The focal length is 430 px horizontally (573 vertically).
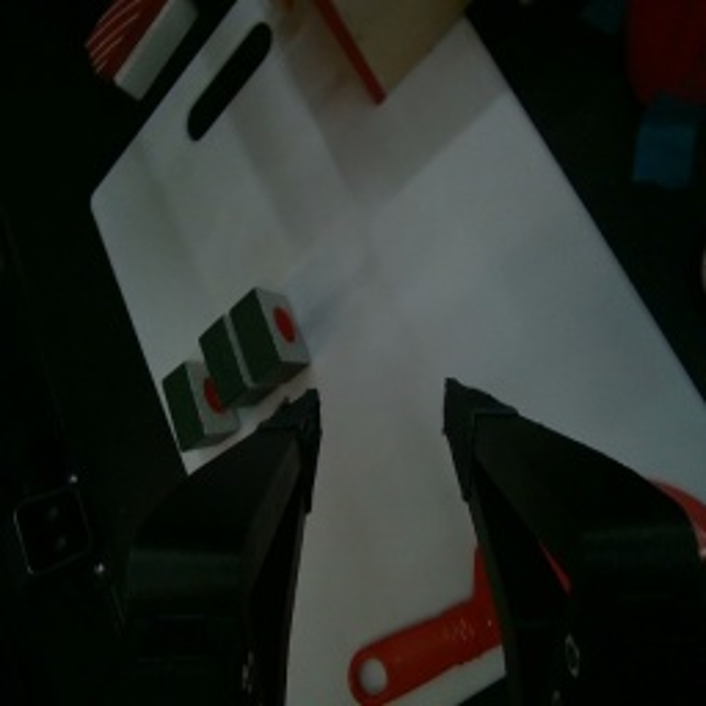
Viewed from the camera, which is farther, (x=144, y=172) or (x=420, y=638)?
(x=144, y=172)

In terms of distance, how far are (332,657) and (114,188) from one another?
1.018 feet

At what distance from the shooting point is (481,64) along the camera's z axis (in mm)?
251

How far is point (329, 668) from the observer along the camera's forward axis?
26.3cm

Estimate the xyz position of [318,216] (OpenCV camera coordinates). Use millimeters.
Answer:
(-24, -67, 281)

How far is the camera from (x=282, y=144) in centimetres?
29.3

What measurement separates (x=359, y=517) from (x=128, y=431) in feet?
0.622

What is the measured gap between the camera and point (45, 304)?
364mm

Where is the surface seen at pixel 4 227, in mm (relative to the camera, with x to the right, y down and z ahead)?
(-319, -86, 387)

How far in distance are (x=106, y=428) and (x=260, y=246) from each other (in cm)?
16.7

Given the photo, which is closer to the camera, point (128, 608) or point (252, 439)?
point (128, 608)

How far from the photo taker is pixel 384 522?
0.256m

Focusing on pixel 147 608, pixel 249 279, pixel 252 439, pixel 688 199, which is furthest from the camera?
pixel 249 279

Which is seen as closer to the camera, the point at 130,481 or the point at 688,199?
the point at 688,199

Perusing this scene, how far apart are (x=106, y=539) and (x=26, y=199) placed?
239mm

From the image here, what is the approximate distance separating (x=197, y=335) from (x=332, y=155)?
134 mm

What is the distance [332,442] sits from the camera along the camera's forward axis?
0.270m

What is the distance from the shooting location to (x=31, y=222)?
376mm

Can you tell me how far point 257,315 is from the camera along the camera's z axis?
9.91 inches

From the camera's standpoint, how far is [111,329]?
0.337m

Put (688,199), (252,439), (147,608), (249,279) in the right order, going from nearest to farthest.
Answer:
(147,608) → (252,439) → (688,199) → (249,279)

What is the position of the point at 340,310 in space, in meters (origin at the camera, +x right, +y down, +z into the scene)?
(-0.010, -0.021, 0.272)

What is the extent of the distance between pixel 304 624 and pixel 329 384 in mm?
114
